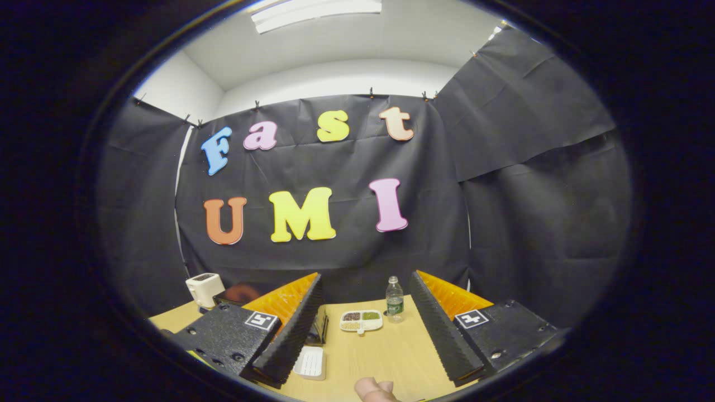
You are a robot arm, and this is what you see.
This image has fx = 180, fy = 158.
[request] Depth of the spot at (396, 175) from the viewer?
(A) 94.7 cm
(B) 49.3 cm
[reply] A
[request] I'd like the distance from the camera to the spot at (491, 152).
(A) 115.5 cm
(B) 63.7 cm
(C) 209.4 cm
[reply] B
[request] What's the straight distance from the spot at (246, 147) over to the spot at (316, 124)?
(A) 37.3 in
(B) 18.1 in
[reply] B
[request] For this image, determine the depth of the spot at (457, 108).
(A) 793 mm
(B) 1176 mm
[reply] A
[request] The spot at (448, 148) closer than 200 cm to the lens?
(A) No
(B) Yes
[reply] B
